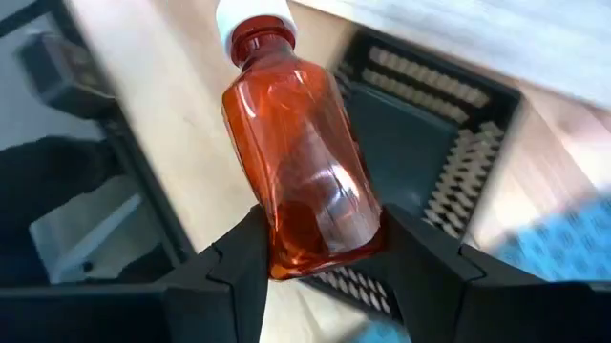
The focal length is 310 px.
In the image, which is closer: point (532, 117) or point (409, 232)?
point (409, 232)

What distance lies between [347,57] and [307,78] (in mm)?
116

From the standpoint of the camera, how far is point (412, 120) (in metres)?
0.23

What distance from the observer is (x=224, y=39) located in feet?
0.39

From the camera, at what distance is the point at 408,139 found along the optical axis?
0.23 meters

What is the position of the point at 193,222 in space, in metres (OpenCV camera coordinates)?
(-0.083, 0.040, 0.237)

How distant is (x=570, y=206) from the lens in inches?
8.64

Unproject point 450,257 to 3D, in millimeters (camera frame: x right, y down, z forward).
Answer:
(34, 20, 69)

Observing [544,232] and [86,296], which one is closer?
[86,296]

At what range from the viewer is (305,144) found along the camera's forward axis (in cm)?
9.8

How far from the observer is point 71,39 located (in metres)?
0.26

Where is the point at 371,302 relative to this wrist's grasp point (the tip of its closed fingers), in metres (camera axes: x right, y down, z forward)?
(0.037, 0.071, 0.100)

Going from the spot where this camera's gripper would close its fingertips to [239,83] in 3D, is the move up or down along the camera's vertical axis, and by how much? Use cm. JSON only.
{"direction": "up", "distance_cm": 4.9}

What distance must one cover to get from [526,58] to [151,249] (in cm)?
32.0

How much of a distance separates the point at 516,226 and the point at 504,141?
0.07 meters

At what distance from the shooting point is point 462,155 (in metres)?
0.22

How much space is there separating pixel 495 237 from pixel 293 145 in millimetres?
197

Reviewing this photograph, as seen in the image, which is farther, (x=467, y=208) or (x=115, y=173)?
(x=115, y=173)

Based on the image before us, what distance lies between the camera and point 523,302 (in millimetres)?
48

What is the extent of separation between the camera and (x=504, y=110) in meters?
0.19

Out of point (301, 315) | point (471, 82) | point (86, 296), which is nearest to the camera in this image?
point (86, 296)

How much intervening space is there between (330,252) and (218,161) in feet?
0.55

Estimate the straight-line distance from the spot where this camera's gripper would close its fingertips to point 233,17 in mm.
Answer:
85

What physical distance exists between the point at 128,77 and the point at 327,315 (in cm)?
24.7

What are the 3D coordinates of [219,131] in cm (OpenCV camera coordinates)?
(-6.5, -3.1, 24.3)

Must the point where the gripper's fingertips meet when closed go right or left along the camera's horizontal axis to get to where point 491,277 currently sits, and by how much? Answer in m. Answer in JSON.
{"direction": "right", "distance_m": 0.027}

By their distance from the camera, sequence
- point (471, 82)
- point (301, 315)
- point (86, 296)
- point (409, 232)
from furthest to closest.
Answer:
point (301, 315), point (471, 82), point (409, 232), point (86, 296)
